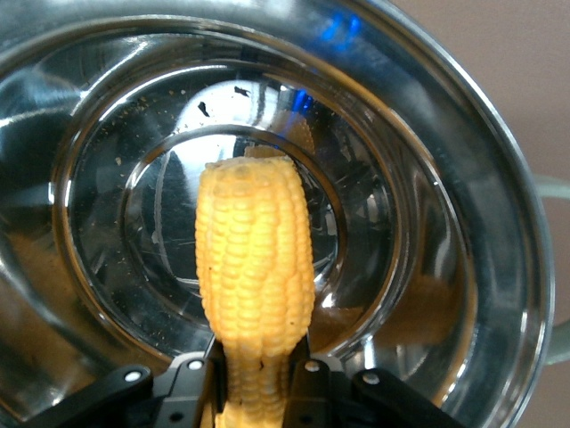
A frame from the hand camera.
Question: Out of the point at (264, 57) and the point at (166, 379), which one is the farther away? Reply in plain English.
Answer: The point at (264, 57) lies farther out.

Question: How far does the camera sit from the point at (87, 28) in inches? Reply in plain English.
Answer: Around 4.2 inches.

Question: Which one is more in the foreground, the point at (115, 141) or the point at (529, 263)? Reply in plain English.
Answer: Going with the point at (529, 263).

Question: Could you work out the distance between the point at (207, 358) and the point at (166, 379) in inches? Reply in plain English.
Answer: Close to 0.6 inches.

